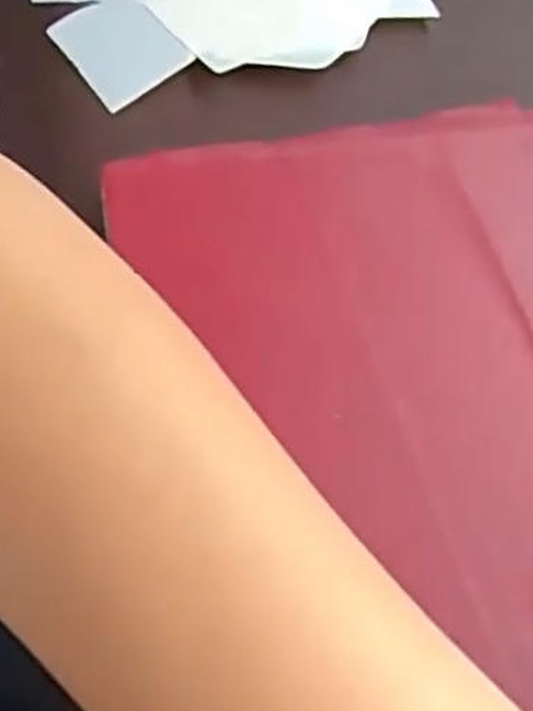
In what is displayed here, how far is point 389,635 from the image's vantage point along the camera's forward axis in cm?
16.1

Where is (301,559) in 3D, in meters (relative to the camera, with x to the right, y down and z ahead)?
(0.006, 0.035, 0.165)

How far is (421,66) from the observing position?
16.58 inches

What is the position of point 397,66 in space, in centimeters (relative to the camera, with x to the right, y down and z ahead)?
(6.2, -13.7, 41.7)

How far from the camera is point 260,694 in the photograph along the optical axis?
0.497ft

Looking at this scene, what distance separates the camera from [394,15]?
0.42 m

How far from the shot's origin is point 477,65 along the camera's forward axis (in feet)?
1.38

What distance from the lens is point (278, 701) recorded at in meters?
0.15

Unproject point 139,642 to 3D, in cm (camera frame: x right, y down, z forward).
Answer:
(-2.2, 4.8, 15.9)

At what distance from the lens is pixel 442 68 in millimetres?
420

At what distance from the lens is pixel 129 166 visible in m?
0.32

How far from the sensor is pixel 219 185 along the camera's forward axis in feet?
1.05
